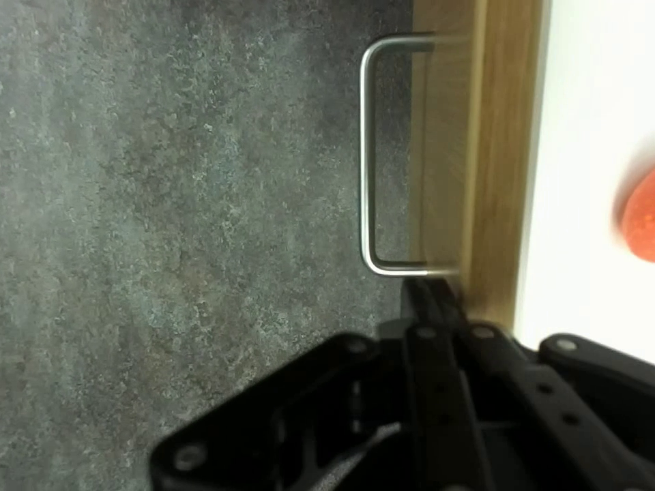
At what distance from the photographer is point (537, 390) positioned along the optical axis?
0.097m

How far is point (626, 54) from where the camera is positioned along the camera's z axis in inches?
9.86

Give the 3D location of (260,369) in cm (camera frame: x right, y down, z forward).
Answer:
(-16.0, 29.5, 119.3)

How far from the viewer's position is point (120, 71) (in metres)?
1.000

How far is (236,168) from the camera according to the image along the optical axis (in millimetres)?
1051

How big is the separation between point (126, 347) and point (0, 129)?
551 mm

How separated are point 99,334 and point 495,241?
122.4 centimetres

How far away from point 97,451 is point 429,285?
141.8 centimetres

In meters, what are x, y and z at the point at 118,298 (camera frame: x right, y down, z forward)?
(-0.486, 0.123, 1.166)

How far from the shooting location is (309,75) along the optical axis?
0.980 meters

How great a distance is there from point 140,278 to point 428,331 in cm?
111.5

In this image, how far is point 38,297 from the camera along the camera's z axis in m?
1.178

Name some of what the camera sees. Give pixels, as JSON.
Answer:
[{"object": "handle", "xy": [368, 157]}]

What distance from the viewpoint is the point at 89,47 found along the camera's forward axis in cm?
98.9

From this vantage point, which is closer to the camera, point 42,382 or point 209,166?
point 209,166

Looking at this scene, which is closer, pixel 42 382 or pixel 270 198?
pixel 270 198

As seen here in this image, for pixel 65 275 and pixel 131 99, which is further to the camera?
pixel 65 275

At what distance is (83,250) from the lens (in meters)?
1.131
